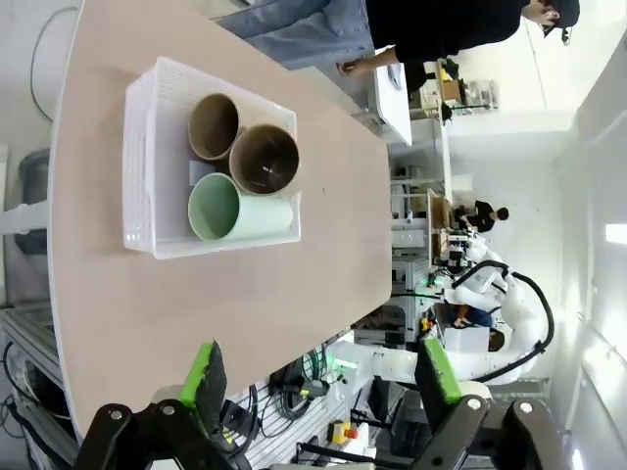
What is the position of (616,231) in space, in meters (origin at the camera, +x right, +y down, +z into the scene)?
(3.033, -0.085, 2.606)

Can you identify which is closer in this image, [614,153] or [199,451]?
[199,451]

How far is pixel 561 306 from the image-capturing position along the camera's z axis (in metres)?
4.008

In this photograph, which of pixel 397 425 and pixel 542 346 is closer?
pixel 542 346

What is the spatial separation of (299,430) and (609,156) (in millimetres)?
3854

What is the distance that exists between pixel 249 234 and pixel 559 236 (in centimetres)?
505.3

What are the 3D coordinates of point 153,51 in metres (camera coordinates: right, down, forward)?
(-0.209, -0.247, 0.386)

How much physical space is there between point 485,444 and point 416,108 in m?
4.338

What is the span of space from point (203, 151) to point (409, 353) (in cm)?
95.4

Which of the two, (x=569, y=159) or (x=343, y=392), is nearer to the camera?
(x=343, y=392)

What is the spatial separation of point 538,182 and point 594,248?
54.82 inches

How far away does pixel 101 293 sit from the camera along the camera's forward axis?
33.9 cm

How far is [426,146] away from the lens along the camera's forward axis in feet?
13.357

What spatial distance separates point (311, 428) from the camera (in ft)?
3.413

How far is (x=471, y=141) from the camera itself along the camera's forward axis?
410.3 cm

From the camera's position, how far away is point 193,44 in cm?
44.8

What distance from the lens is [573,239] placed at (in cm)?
375.9

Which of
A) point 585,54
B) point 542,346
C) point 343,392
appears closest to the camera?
point 542,346

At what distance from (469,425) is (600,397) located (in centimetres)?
408.2

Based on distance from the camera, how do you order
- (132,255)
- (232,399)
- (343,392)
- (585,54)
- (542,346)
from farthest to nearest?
(585,54), (343,392), (542,346), (232,399), (132,255)

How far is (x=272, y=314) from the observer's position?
0.628 metres

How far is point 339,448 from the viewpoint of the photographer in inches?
45.03

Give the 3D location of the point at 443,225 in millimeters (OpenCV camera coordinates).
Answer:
(1004, -111, 2610)
